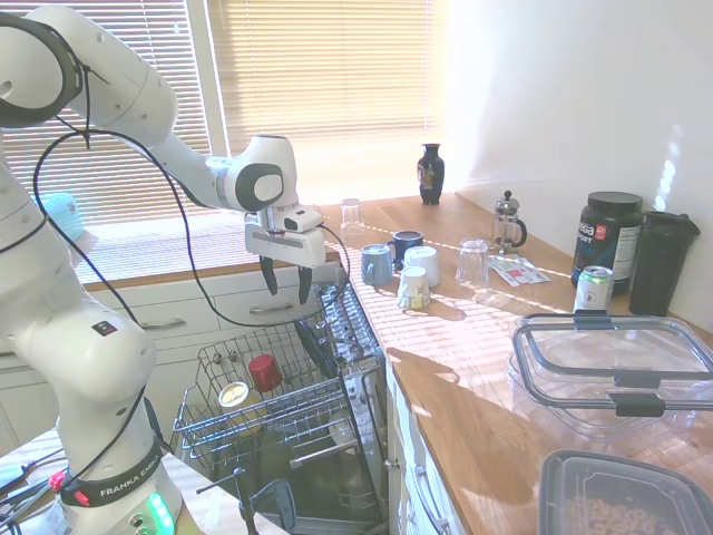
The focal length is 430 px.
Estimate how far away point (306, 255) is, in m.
0.871
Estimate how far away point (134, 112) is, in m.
0.556
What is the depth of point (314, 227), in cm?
87.7
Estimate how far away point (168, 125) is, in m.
0.599
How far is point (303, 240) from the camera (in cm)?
85.2
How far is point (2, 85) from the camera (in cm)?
38.9
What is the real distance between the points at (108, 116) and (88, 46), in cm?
8.1
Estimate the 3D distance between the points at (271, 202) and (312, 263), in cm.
15.1
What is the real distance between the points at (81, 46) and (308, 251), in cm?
48.1
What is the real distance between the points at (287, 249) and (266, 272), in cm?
10.8
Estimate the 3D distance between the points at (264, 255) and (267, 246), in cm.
3.5
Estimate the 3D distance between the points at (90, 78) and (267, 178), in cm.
31.6
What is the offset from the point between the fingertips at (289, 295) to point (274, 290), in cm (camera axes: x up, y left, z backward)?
1.2, 3.5, -1.6
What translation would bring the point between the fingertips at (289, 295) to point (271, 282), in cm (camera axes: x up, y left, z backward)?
3.0, 4.0, -0.2
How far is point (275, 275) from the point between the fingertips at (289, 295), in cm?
5.6
